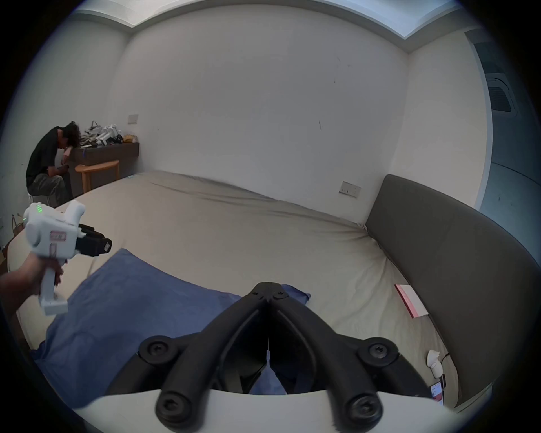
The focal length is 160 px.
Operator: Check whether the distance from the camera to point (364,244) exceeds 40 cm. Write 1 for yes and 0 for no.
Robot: 1
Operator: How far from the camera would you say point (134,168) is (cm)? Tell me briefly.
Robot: Measured from the camera, point (134,168) is 123.8 cm away.
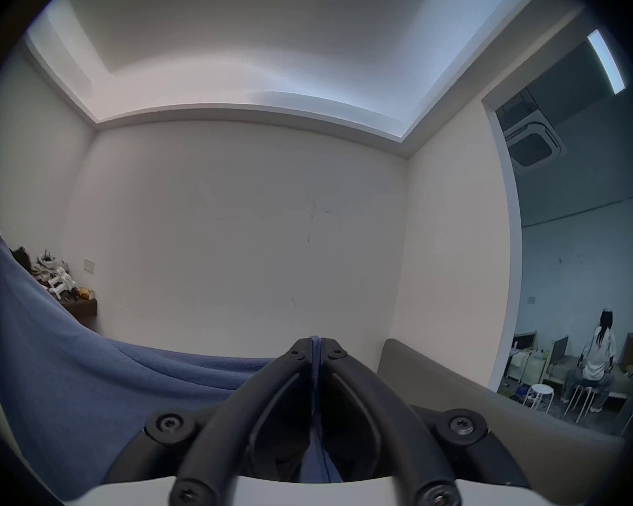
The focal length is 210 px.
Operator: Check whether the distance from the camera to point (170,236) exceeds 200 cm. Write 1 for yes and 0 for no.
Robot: 0
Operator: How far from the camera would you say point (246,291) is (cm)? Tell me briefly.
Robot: Measured from the camera, point (246,291) is 120.6 cm away.
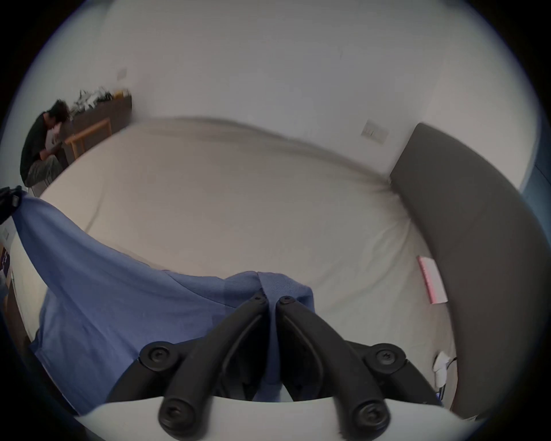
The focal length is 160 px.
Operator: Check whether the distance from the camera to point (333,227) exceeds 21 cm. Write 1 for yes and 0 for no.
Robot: 1
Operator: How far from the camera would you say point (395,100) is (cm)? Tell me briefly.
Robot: Measured from the camera, point (395,100) is 65.2 cm away.
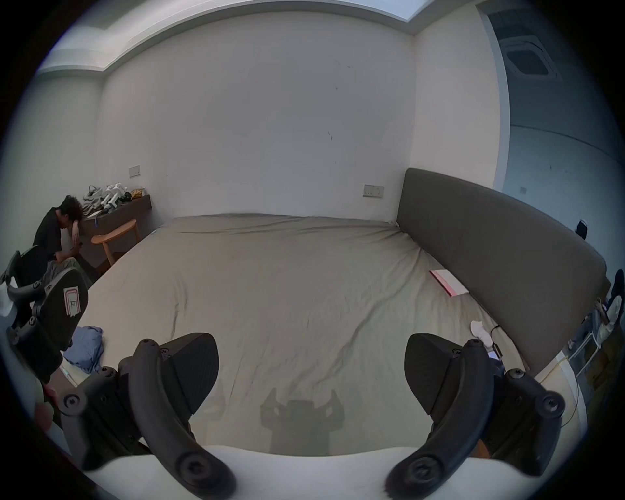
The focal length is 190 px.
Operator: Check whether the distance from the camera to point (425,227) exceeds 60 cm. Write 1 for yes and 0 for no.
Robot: 1
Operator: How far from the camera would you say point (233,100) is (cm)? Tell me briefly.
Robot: Measured from the camera, point (233,100) is 98.1 cm away.
